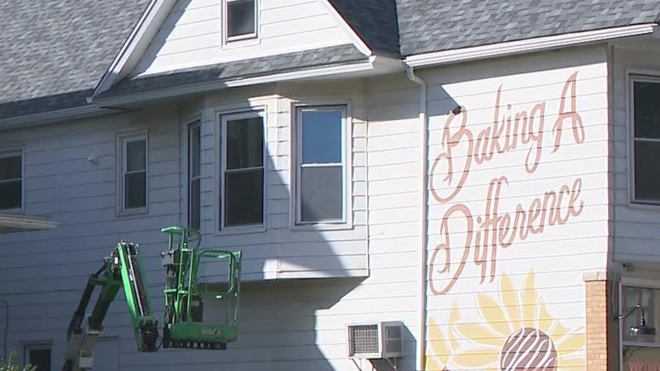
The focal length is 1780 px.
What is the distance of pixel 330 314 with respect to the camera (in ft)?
85.0

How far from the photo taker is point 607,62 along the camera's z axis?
76.2ft

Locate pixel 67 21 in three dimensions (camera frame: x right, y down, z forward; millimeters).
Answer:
(-4747, -2970, 32471)

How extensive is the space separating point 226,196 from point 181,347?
2.52m

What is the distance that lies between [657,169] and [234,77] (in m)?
6.44

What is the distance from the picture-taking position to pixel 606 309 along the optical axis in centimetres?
2283

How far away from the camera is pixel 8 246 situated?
30.6 m

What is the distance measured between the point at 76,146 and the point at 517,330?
928 centimetres

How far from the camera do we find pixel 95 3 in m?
32.5

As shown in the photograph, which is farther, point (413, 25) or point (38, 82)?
point (38, 82)

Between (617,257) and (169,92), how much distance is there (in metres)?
7.61

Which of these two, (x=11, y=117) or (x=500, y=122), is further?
(x=11, y=117)

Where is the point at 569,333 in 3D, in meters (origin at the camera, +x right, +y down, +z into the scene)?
(3.15, 1.95, 23.28)

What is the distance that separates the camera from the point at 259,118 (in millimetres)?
26393

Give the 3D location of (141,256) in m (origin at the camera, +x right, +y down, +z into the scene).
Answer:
(-2.98, 1.12, 28.26)

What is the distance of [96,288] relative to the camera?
29422mm

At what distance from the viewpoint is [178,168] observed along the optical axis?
1099 inches

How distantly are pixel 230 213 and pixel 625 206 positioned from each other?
631 centimetres

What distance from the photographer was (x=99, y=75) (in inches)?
1164

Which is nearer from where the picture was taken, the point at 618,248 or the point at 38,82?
the point at 618,248

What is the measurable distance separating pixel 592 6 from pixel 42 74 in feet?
36.9
